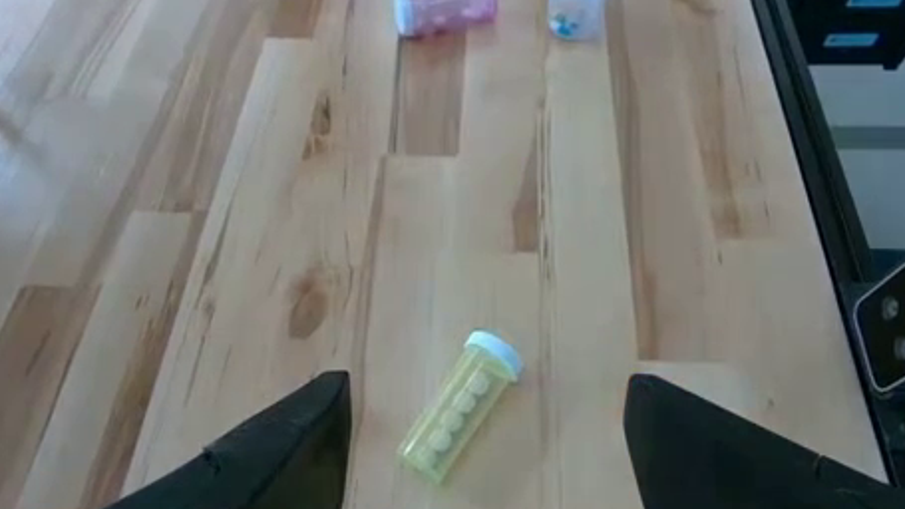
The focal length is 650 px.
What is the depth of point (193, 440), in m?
0.281
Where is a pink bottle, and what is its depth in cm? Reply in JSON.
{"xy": [434, 10], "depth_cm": 40.0}
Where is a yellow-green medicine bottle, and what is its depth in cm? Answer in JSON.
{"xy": [488, 366], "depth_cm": 29.0}
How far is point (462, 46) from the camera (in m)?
0.404
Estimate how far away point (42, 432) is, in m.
0.286
